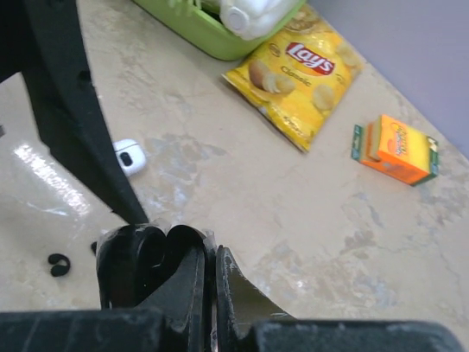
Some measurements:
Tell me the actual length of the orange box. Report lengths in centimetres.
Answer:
Roughly 14.3 centimeters
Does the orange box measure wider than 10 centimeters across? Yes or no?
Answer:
No
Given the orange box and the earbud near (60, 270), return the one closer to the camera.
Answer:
The earbud
